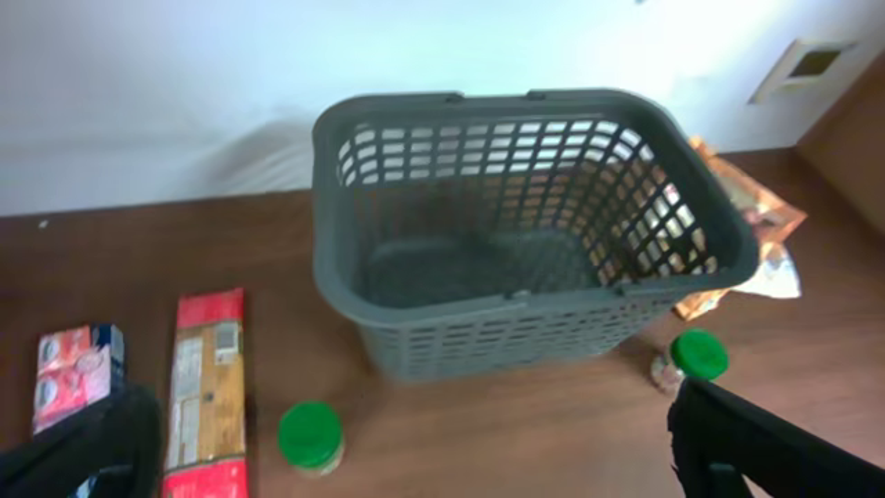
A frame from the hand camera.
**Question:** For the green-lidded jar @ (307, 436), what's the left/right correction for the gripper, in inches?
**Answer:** The arm's lateral step to align the jaws with the green-lidded jar @ (307, 436) is 5.7 in to the left.

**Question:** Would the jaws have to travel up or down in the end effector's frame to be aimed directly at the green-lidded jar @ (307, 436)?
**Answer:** For pointing at the green-lidded jar @ (307, 436), the required vertical shift in the end effector's frame is down.

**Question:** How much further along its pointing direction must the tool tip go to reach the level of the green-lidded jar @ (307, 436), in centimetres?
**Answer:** Along where the gripper points, the separation between its tips and the green-lidded jar @ (307, 436) is 27.3 cm.

